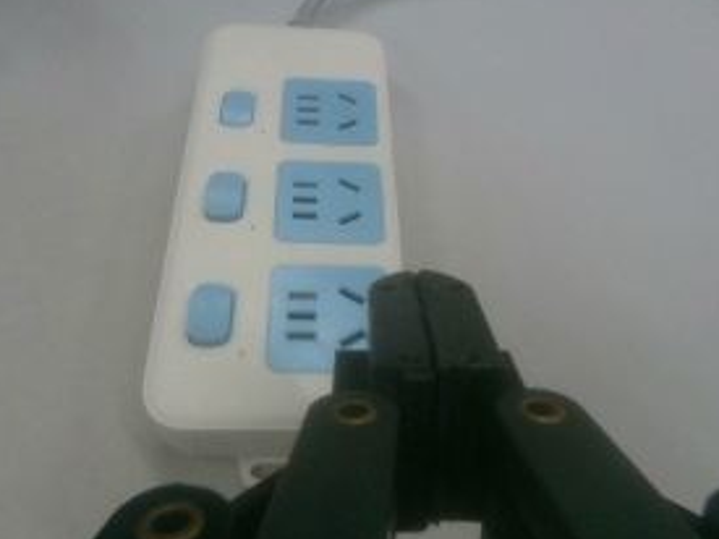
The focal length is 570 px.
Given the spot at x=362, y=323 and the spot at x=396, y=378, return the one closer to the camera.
spot at x=396, y=378
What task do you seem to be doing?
Possibly pressing a switch or reaching for the power strip
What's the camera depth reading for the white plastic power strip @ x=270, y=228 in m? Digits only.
0.175
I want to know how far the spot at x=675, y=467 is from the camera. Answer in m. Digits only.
0.176
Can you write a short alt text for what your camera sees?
A dark robotic gripper with closed jaws hovers over a white power strip with blue sockets and switches.
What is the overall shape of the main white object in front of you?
A long rounded rectangle
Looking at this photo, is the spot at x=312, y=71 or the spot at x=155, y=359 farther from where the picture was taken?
spot at x=312, y=71
